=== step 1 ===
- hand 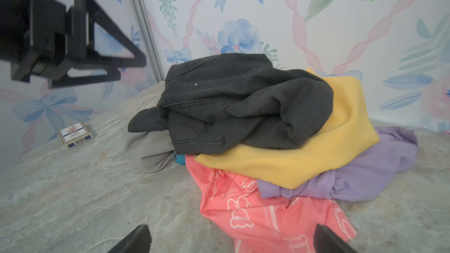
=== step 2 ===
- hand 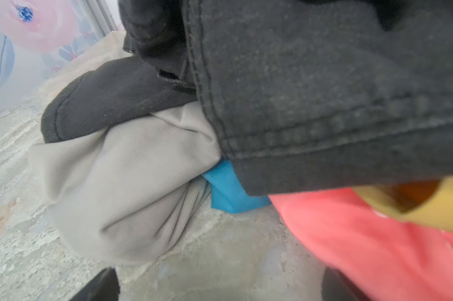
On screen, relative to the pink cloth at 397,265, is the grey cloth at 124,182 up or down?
Up

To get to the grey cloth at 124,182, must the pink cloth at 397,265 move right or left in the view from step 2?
Left

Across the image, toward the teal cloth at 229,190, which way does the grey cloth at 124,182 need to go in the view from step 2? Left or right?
Right

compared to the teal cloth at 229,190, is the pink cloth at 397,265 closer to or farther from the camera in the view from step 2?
Closer

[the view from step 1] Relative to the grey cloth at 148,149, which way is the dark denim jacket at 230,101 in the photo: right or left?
Right

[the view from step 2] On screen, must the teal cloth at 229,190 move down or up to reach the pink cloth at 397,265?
Down

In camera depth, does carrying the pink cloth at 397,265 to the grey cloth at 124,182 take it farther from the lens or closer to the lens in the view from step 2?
Farther

